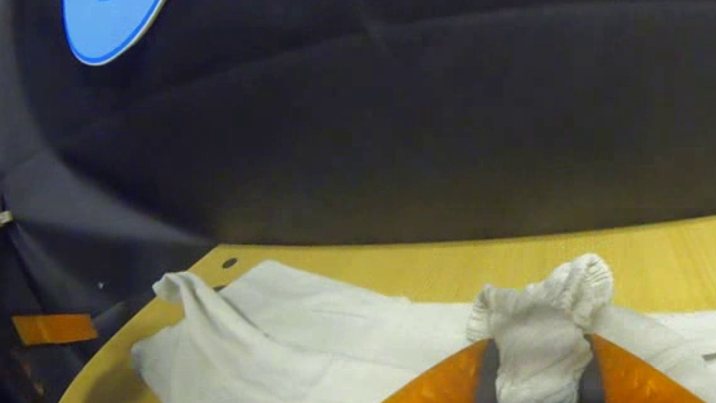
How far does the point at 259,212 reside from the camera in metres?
0.51

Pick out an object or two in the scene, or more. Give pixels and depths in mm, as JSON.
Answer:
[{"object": "trousers", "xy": [293, 359], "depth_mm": 364}]

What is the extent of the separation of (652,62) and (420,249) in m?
0.32

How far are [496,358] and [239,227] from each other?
46.7 cm

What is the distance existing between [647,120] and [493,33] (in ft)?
0.47

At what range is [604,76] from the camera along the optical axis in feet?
0.76

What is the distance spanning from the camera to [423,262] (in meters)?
0.43

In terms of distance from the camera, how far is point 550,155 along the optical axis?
299 mm

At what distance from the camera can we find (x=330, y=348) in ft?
1.19

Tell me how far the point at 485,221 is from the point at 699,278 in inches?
8.41

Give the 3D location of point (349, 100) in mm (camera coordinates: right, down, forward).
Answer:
(-11, -95, 337)

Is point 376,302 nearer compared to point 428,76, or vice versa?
point 428,76

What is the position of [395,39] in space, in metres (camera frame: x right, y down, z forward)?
(0.020, -0.135, 0.282)

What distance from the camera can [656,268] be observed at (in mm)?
272

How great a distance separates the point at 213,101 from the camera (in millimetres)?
403

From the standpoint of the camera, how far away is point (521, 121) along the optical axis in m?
0.29

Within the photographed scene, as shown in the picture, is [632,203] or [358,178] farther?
[358,178]
